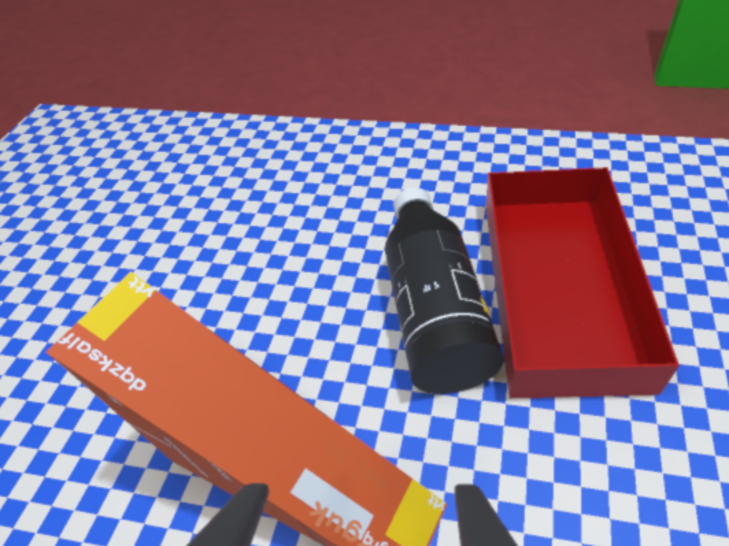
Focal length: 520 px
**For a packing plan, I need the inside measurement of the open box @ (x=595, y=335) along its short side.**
92 mm.

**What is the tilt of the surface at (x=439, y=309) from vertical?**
80 degrees.

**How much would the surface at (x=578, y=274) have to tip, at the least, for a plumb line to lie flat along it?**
90 degrees.

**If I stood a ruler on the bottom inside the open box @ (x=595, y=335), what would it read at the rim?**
35 mm.

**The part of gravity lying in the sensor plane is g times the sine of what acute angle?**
42 degrees.

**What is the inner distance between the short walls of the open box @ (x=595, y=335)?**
182 mm.

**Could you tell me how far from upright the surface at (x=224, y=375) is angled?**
52 degrees.

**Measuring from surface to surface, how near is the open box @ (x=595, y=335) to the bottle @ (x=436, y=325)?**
5 mm.

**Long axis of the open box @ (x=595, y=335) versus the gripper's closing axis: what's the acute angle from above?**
90 degrees.

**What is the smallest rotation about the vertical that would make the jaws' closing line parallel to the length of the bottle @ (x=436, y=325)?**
80 degrees.

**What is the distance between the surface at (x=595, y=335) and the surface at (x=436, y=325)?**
125 mm.

